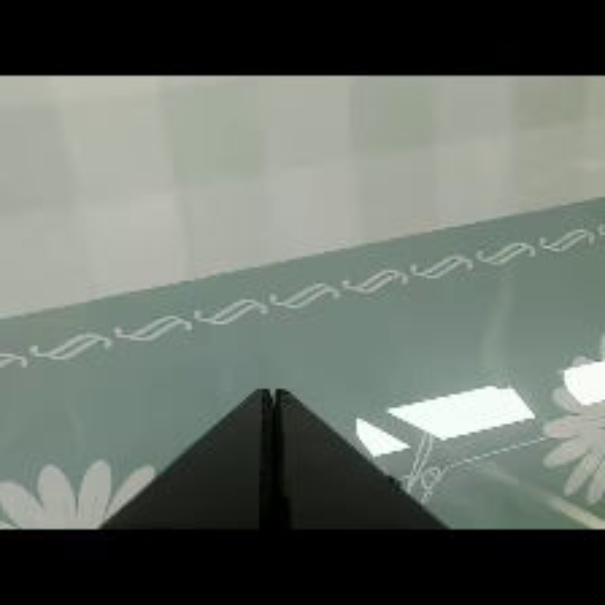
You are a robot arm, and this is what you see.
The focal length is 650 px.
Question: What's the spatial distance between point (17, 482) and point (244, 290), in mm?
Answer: 132

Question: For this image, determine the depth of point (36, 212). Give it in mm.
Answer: 257

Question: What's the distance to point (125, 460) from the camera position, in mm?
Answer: 300

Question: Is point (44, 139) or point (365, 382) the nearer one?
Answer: point (44, 139)

